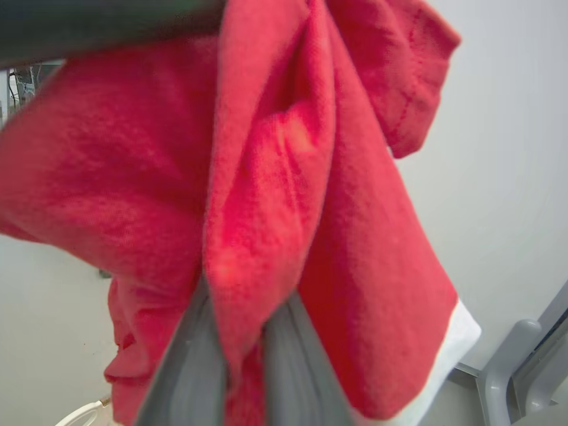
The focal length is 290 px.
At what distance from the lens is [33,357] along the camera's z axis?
537 millimetres

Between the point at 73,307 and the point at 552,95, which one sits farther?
the point at 73,307

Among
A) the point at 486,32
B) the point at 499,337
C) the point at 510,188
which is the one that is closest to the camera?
the point at 486,32

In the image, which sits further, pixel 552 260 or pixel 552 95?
pixel 552 260

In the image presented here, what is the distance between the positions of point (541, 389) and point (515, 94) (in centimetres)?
57.6

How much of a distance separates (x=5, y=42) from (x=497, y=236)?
0.668 meters

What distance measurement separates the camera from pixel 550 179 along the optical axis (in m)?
0.495

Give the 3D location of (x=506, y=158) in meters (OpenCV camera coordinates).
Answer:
(0.361, -0.089, 0.506)

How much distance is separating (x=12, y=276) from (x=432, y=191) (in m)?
1.062

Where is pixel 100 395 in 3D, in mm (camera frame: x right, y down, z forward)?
(-350, 351, 506)

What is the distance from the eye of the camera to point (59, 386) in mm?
503

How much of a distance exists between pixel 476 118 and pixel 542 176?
0.454ft

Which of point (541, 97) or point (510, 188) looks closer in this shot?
point (541, 97)

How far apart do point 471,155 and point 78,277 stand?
97.2 cm

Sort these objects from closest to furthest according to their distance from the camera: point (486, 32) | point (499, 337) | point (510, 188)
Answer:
1. point (486, 32)
2. point (510, 188)
3. point (499, 337)

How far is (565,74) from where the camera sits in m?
0.441

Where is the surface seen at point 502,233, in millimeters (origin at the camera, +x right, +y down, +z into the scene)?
(383, 36, 548)

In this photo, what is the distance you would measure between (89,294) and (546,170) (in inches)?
39.39

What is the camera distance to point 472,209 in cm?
55.1

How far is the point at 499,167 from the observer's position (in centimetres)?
51.4

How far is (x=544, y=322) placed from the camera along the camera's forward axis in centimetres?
57.8

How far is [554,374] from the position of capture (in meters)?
0.594

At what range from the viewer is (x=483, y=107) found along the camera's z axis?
0.492 metres
